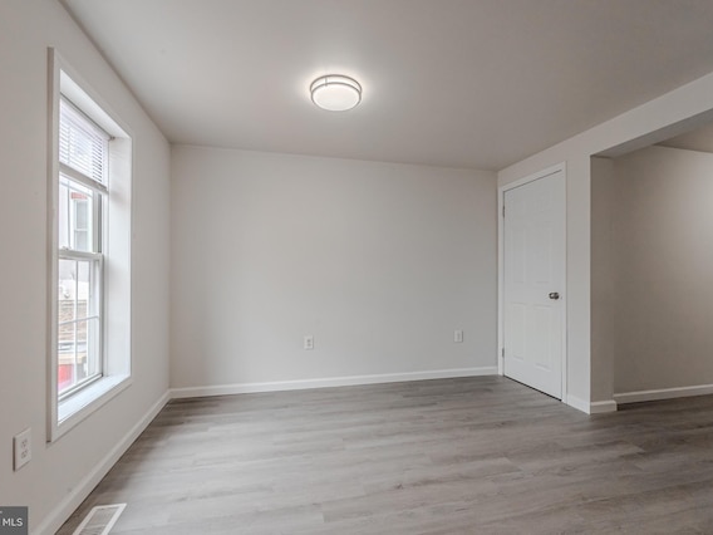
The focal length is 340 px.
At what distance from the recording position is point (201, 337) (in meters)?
3.26

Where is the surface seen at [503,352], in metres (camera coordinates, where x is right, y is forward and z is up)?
(1.73, 4.07, -1.00)

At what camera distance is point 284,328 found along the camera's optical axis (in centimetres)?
346

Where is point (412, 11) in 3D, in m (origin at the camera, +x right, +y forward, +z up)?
(0.26, 1.64, 1.23)

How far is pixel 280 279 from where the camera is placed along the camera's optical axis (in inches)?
137

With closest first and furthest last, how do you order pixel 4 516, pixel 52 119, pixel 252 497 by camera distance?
pixel 4 516 → pixel 52 119 → pixel 252 497

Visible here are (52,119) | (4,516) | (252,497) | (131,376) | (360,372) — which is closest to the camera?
(4,516)

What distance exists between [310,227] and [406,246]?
3.63ft

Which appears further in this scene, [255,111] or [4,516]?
[255,111]

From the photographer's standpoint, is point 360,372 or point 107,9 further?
point 360,372

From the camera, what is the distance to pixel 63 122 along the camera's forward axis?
5.80 feet

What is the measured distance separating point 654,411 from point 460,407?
1.70 m

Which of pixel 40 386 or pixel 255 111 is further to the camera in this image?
pixel 255 111

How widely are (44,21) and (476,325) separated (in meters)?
4.23

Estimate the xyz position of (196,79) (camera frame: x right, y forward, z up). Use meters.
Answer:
(-1.04, 2.15, 1.22)

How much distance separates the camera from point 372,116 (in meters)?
2.70

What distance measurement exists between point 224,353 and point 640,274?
413 centimetres

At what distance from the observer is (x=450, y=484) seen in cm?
192

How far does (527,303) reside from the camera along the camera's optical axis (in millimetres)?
3708

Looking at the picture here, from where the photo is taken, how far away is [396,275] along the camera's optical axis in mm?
3835

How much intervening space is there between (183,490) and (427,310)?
284 centimetres

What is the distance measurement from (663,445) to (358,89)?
3.21m

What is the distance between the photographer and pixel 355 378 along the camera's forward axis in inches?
144
